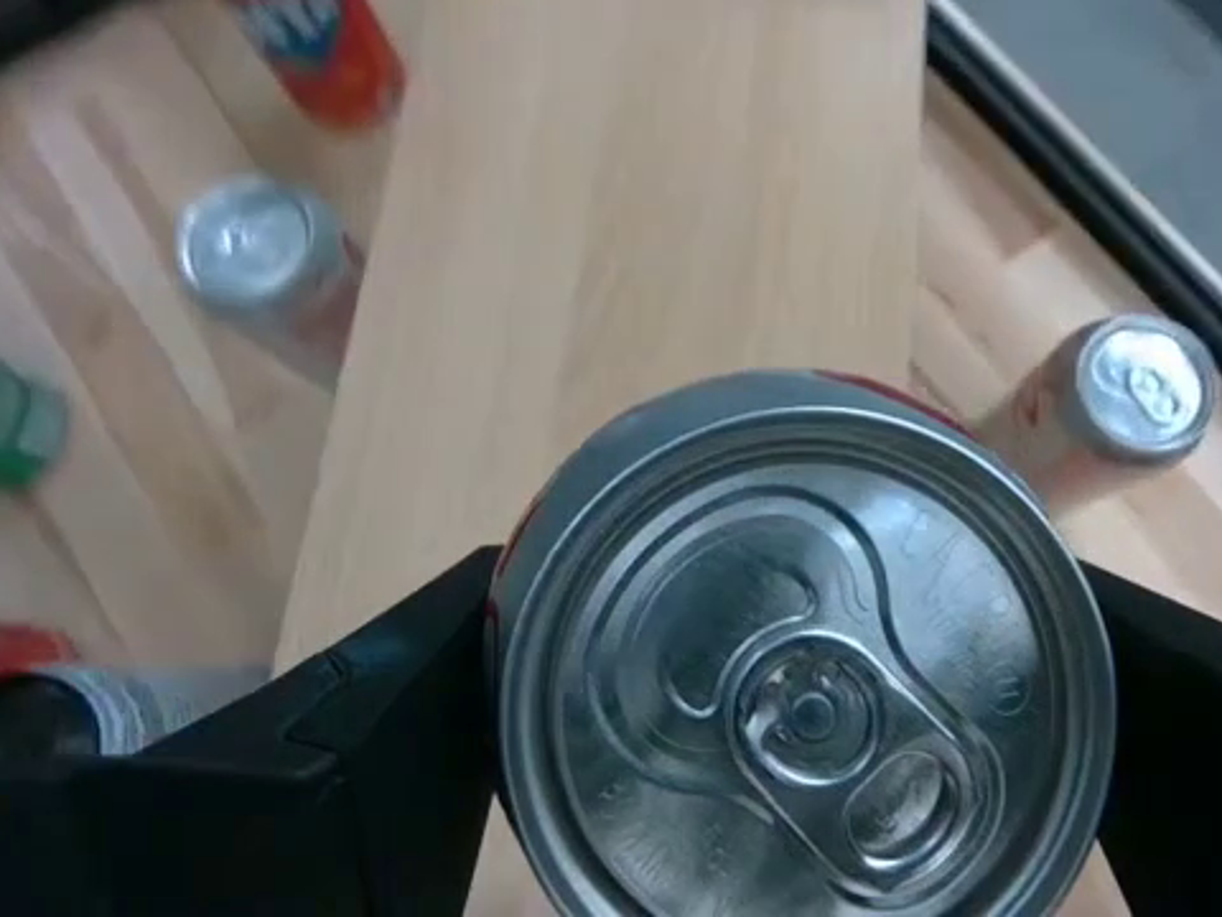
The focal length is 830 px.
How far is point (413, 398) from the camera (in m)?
0.284
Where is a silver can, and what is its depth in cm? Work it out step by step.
Position in the image: (268, 255)
Edge pixels: (239, 328), (322, 203)
Apparent size = √((322 − 239)² + (328 − 203)²) = 150 px
Physical size ≈ 6.0 cm
Depth = focal length × physical size / apparent size = 830 × 6.0 / 150 = 33.2 cm
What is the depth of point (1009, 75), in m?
0.472
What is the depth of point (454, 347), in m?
0.289
